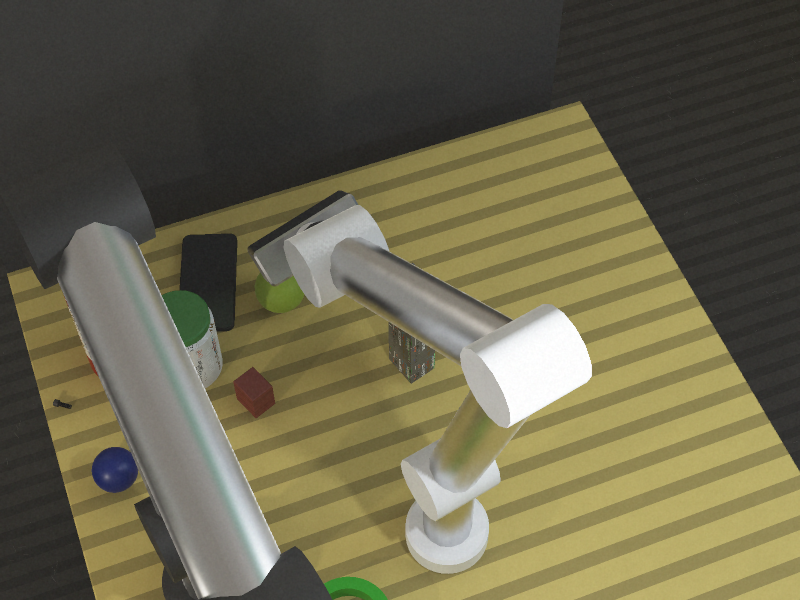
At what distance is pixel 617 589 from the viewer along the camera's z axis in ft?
5.456

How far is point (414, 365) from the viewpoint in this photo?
1.783 meters

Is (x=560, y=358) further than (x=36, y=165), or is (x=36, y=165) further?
(x=36, y=165)

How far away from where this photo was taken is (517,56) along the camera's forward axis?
211.4cm

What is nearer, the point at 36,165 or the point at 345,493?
the point at 345,493

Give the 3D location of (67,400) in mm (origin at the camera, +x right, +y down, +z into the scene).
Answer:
(-432, 131, 1807)

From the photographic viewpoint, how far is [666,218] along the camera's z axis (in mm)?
2751

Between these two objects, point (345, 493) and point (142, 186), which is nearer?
point (345, 493)

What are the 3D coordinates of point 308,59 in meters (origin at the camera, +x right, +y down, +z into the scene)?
(-0.128, -0.337, 1.950)

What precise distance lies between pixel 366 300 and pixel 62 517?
1.269 meters

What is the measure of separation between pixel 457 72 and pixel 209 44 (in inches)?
16.33

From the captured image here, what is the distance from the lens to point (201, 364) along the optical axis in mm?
1760

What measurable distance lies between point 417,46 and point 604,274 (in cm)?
43.1

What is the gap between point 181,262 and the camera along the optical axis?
1.915 metres

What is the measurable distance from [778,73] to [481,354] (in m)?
2.021

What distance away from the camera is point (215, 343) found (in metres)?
1.767

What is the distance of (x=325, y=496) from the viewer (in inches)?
68.14

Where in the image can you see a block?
[254, 392]
